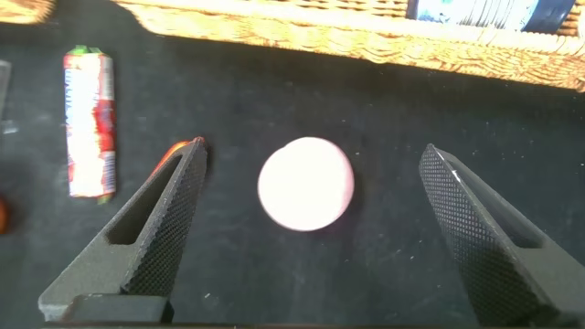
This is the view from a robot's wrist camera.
Teleop here, how wide is the egg so I can set the jaws, in m?
=> The egg: about 0.071 metres.
